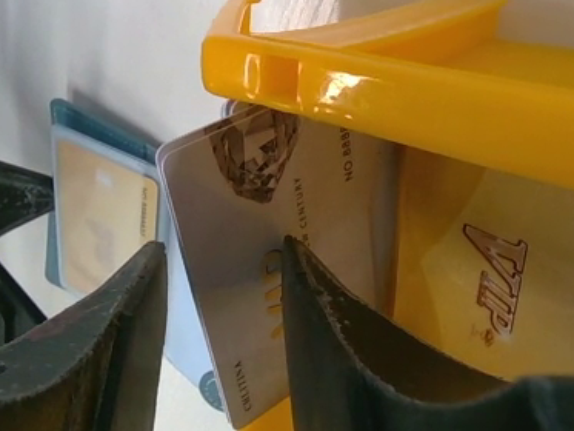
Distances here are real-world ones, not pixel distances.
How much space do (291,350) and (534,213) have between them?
6.7 cm

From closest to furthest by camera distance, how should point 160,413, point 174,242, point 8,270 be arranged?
point 174,242 < point 160,413 < point 8,270

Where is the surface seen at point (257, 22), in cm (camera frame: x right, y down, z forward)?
(-0.9, -6.1, 18.6)

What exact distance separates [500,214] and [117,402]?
105 mm

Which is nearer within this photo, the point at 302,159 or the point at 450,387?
the point at 450,387

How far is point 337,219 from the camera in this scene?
0.497 ft

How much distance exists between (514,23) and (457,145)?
7.5 cm

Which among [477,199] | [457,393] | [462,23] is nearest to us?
[457,393]

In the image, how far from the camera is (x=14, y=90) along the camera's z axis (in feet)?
0.986

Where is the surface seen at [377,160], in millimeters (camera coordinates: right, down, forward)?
(23, -14, 155)

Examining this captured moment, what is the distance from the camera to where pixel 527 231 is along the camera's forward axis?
0.485 feet

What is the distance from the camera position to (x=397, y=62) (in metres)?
0.085

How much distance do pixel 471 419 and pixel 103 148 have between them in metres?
0.198

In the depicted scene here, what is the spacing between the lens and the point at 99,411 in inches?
2.73

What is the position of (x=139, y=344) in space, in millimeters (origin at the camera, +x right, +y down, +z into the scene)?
(-24, 21, 97)

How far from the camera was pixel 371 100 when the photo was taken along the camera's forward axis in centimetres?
8.7

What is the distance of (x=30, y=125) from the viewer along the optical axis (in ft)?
0.997

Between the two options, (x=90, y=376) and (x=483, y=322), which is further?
(x=483, y=322)

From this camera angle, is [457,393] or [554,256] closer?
[457,393]

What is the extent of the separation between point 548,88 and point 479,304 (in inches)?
3.97

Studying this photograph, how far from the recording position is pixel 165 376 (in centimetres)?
30.7

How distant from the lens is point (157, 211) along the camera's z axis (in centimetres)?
22.1

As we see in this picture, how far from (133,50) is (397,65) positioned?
170 millimetres
